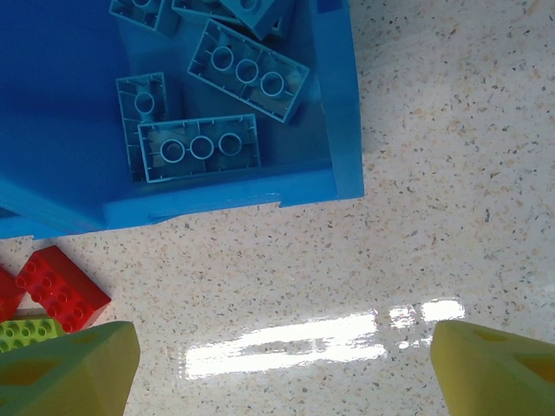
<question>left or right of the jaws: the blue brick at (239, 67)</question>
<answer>Left.</answer>
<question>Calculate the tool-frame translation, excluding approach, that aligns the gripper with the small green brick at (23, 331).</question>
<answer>Left by 209 mm and down by 136 mm.</answer>
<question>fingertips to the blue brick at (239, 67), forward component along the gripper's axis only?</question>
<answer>135 mm.</answer>
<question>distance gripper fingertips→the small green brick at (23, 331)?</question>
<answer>282 mm.</answer>
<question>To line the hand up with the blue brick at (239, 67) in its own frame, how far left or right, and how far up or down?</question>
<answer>Left by 24 mm and up by 61 mm.</answer>
